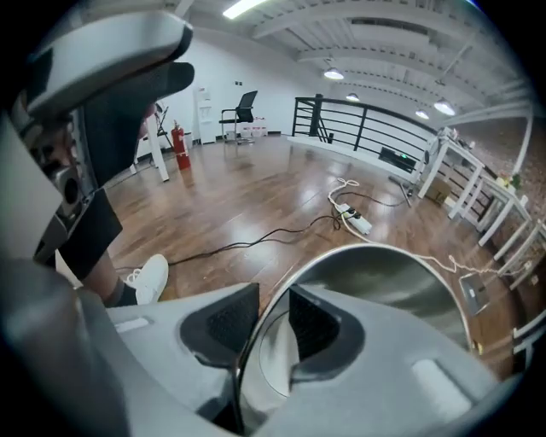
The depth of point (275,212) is 61.4 cm.
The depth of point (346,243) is 48.5 cm.
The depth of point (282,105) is 318.7 cm.
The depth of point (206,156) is 140.7 cm.
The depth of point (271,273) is 38.1 cm.
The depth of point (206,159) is 131.5 cm.
